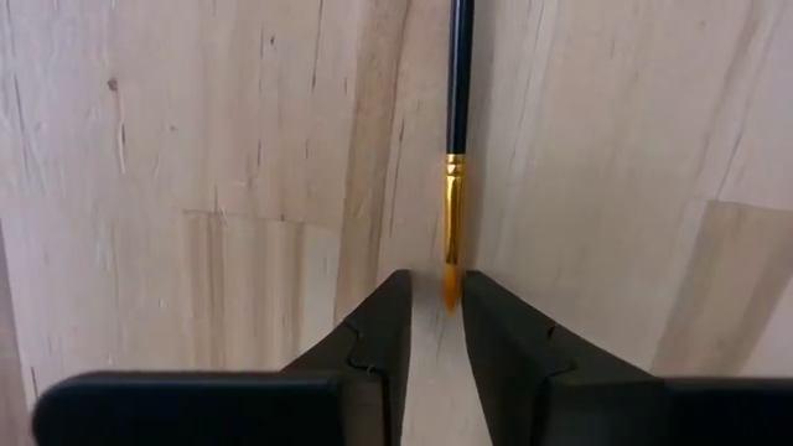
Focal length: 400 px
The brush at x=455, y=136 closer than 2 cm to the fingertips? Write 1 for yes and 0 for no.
0

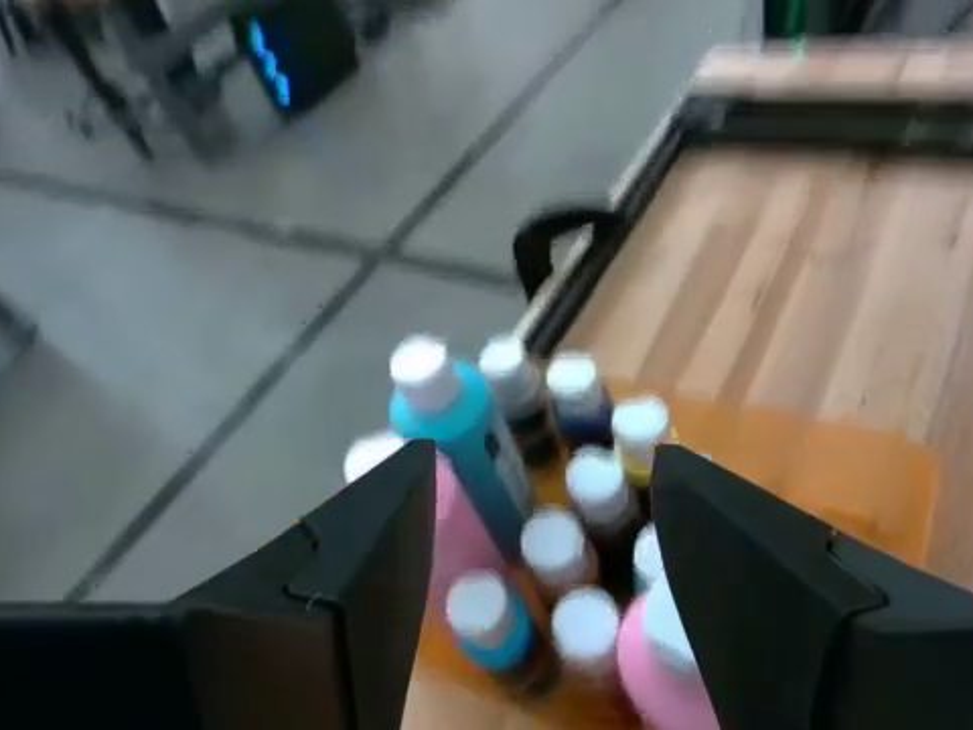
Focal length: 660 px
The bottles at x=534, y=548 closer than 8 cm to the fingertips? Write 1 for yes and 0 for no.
0

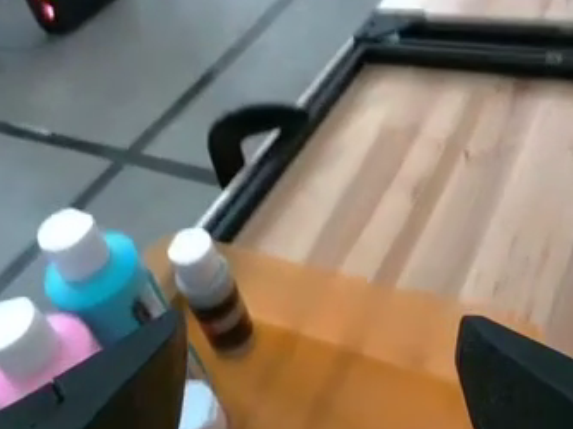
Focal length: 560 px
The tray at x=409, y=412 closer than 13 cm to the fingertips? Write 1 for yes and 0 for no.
0

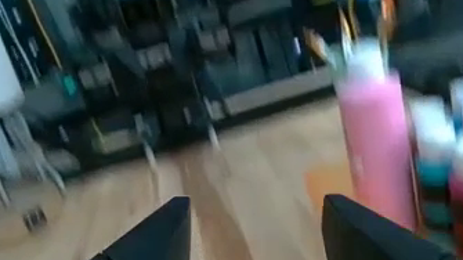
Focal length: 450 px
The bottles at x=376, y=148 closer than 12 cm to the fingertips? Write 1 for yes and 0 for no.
0

